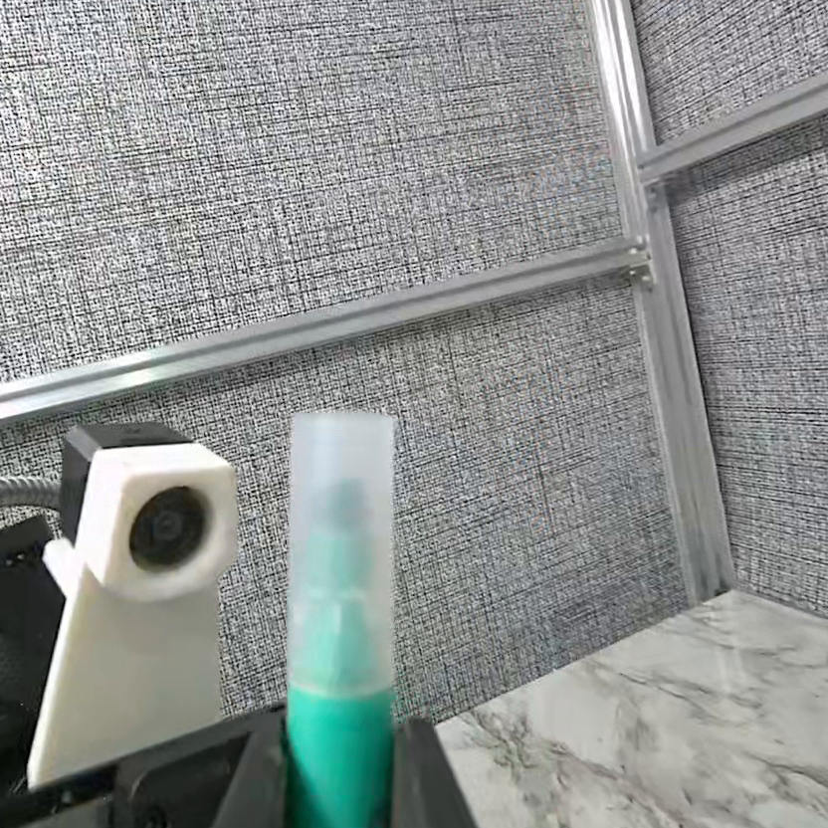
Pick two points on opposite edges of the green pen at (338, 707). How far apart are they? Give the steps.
Physical span ≈ 1.4 cm
Endpoints: (288, 707), (391, 708)
Span in pixels = √((391 - 288)² + (708 - 707)²) = 103 px
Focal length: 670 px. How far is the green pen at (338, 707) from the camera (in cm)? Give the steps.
Depth = focal length × physical span / span in pixels = 670 × 1.4 / 103 = 9.1 cm
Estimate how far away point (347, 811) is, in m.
0.083
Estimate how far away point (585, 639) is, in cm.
79.7
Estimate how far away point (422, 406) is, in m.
0.732
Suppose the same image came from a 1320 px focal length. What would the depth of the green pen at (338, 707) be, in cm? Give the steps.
Depth = focal length × physical span / span in pixels = 1320 × 1.4 / 103 = 17.9 cm
